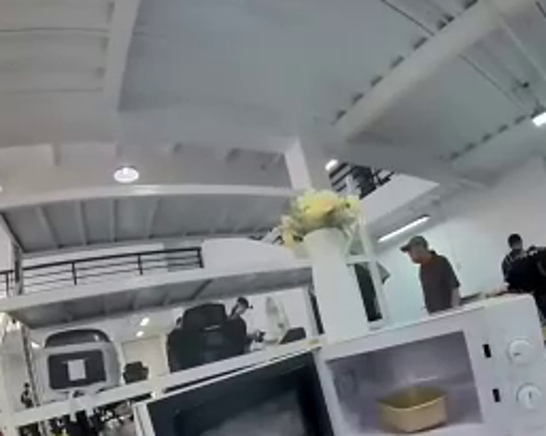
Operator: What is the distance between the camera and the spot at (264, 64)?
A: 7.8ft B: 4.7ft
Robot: A
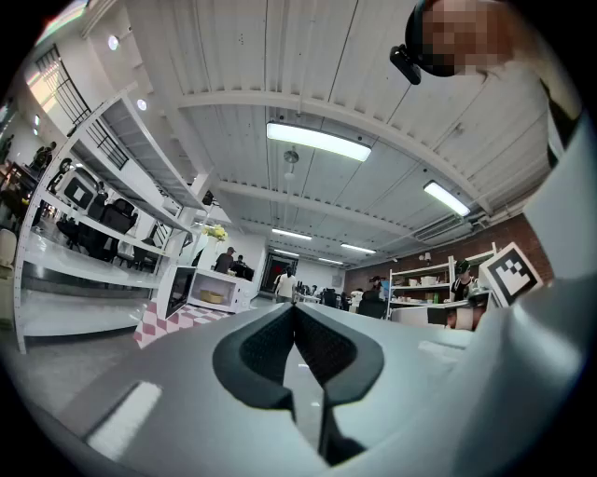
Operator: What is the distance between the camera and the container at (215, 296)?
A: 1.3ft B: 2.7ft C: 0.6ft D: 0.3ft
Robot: B
